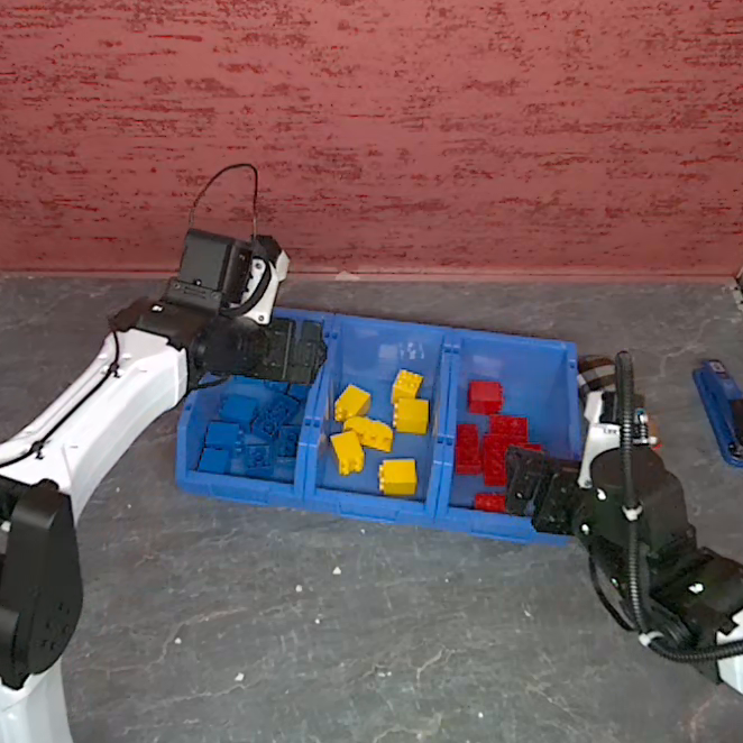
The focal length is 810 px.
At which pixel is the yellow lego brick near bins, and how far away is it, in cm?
(406, 398), 106.7 cm
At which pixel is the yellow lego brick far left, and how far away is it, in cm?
(372, 433), 104.0 cm
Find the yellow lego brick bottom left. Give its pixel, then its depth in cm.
(397, 476), 98.9 cm
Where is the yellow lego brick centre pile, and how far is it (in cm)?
(410, 414), 104.9 cm
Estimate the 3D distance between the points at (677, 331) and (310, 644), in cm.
69.8
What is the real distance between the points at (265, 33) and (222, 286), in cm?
38.6
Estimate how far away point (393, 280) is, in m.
1.260
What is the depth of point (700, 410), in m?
1.090
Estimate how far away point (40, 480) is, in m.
0.509
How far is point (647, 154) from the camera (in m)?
1.094
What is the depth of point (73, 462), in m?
0.529
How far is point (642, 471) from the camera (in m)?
0.634
